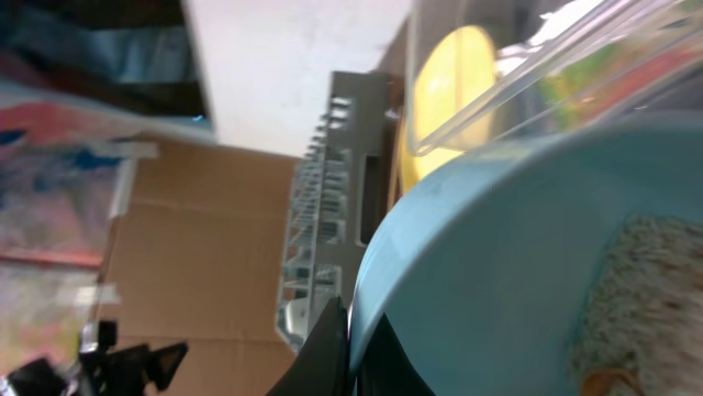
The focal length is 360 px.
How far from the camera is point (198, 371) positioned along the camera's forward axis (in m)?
1.02

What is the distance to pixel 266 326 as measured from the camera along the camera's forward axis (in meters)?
1.10

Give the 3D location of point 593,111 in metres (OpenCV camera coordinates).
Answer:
(0.129, -0.044, 0.185)

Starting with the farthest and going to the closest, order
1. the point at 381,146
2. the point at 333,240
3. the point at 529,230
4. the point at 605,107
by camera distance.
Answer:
1. the point at 381,146
2. the point at 333,240
3. the point at 605,107
4. the point at 529,230

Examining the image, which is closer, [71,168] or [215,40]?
[215,40]

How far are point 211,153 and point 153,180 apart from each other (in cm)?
19.8

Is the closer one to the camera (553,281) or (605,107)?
(553,281)

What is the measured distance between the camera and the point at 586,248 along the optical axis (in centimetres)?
11.8

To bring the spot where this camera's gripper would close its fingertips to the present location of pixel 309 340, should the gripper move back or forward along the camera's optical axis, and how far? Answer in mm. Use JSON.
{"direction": "back", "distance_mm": 22}

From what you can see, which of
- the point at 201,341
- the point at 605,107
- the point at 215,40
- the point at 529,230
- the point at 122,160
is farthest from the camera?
the point at 122,160

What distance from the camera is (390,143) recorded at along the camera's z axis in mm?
540

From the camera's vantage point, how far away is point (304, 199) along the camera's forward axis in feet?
3.33

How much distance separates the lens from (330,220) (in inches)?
21.56

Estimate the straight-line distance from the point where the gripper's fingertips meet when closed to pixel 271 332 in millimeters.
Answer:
1102

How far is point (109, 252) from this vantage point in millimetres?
1055

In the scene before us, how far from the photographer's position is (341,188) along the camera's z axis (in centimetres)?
56.7

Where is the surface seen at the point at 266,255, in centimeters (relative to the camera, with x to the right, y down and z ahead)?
(-26.3, 19.0, 114.9)

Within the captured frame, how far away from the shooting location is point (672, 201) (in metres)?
0.10

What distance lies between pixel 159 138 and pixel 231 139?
24.3 centimetres

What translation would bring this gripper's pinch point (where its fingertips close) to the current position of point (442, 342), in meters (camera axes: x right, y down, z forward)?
(0.032, 0.015, 0.026)

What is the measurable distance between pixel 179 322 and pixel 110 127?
0.66 metres

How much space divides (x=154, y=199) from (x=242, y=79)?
1.782 ft

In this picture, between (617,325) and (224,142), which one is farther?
(224,142)

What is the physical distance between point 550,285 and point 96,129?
1.36 meters

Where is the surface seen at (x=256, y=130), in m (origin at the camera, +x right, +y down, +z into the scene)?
(-0.276, -0.199, 1.072)

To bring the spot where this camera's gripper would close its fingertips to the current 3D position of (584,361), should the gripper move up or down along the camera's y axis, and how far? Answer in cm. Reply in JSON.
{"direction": "down", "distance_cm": 2.3}

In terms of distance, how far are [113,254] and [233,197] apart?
38.0 cm
